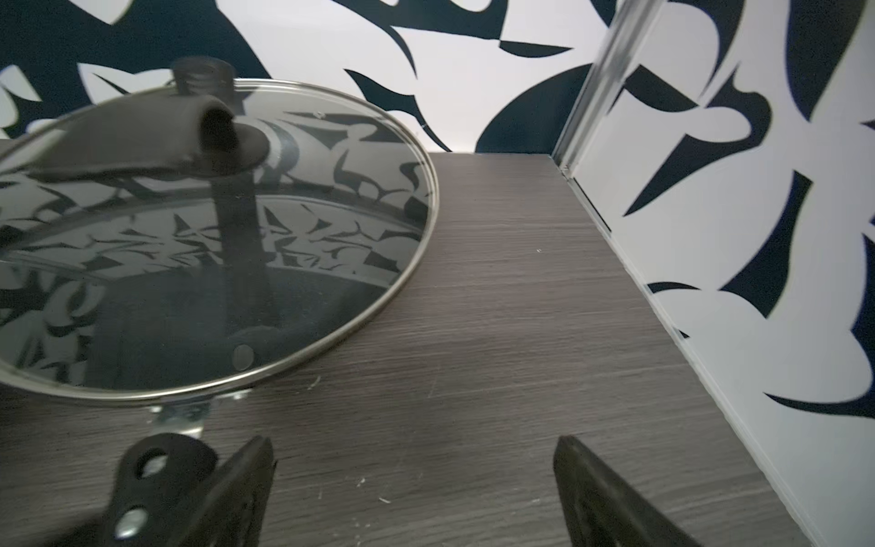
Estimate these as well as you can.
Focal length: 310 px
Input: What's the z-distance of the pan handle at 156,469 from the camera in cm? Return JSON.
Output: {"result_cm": 11.6}
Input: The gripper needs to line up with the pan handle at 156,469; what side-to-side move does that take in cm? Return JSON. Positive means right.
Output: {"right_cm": -10.6}
